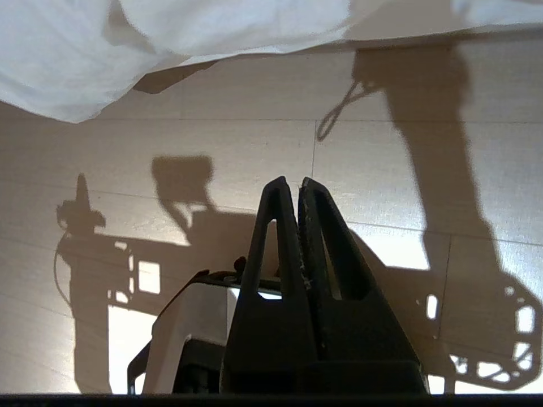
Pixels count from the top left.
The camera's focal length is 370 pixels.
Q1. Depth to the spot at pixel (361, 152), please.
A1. approximately 70.6 centimetres

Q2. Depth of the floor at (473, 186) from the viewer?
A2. approximately 63.6 centimetres

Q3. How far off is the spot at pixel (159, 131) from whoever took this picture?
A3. approximately 90.2 centimetres

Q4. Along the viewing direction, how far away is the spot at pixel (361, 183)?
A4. approximately 71.2 centimetres

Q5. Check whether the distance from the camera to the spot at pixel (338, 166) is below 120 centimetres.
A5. yes

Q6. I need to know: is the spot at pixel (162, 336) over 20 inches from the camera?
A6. yes

